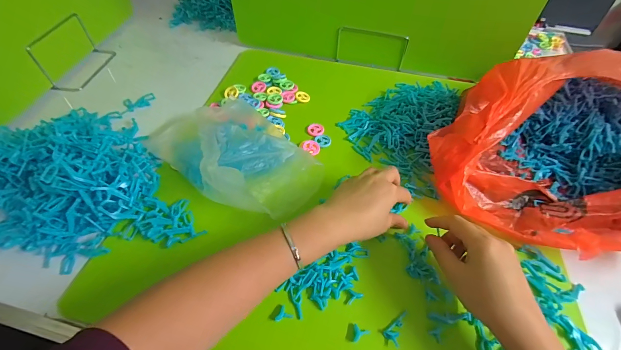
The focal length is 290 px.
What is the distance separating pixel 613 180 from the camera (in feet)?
1.41

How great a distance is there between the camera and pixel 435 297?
1.144 ft

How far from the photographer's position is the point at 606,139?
44.3 centimetres

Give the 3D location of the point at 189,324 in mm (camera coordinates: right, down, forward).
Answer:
(-100, 123, 246)

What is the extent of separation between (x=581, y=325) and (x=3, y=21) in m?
1.02

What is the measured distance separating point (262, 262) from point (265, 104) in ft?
1.11

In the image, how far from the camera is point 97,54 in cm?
61.4

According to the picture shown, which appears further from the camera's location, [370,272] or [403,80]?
[403,80]

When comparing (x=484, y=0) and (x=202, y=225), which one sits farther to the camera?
(x=484, y=0)

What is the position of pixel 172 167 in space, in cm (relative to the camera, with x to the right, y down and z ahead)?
(-21.1, -1.2, 45.8)

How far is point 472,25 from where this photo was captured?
0.68m

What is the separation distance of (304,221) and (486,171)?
29.2 cm

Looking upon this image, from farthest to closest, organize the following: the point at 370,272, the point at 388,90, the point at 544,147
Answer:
the point at 388,90
the point at 544,147
the point at 370,272

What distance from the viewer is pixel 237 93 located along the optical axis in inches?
22.21

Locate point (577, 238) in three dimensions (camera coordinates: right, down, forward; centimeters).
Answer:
(33.4, 7.9, 35.8)

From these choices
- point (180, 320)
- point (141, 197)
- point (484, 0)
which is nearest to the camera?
point (180, 320)

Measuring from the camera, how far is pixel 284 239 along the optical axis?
0.30 meters

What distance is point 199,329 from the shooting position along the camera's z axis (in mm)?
253

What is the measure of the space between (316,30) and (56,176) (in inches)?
23.11

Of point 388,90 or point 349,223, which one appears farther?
point 388,90

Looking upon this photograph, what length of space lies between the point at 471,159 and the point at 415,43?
0.48m

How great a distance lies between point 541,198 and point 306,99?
1.372 feet

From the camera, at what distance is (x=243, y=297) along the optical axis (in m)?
0.28
